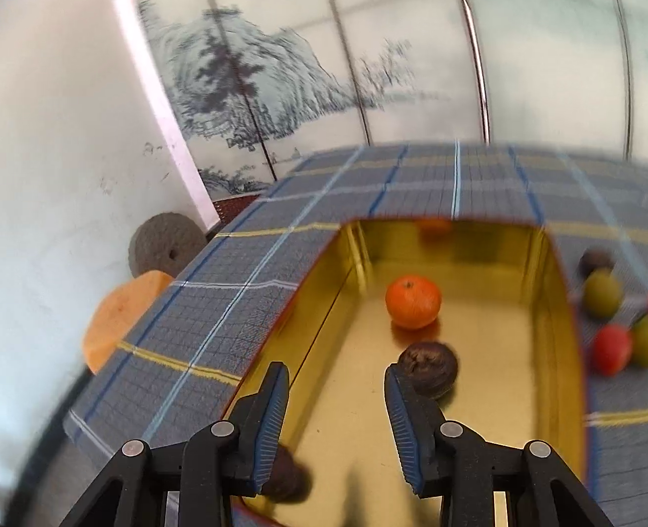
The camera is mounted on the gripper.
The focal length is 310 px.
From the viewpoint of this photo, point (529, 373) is 0.157 m away.
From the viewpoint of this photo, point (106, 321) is 0.684 m away.
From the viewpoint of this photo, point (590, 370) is 0.137 m away.
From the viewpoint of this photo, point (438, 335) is 0.206 m away.
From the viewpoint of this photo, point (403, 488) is 0.129 m away.
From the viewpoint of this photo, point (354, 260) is 0.282 m away.
